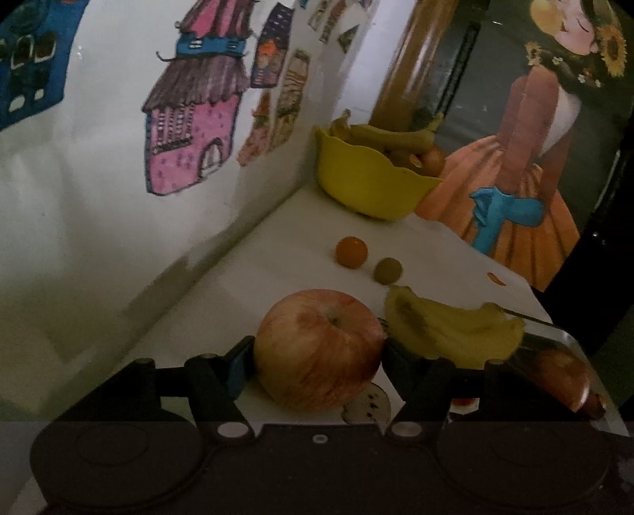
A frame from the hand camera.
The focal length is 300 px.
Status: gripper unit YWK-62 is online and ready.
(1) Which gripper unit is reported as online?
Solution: Unit YWK-62
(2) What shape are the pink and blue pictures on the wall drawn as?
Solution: They are shaped like houses or towers, some with pointed or sloping roofs.
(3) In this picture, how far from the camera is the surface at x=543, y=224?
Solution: ~71.0 centimetres.
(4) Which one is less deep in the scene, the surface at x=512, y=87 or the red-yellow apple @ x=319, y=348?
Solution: The red-yellow apple @ x=319, y=348.
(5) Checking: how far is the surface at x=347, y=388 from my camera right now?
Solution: ~12.1 centimetres.
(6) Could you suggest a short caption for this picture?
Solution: Gripper reaching for fruit on a white table
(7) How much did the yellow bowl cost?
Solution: The photo can't tell me its price.
